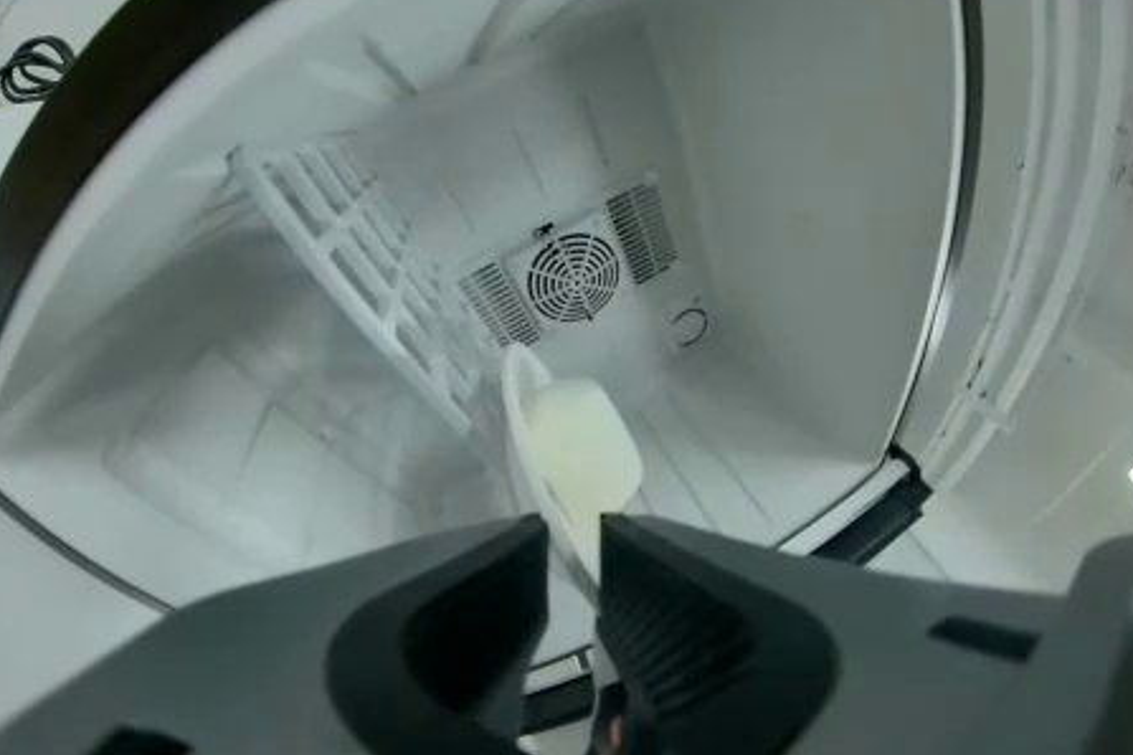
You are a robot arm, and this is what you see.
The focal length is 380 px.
[INFO] width (the round fan vent): 3.0 inches
[INFO] the round fan vent distance to camera: 12.3 inches
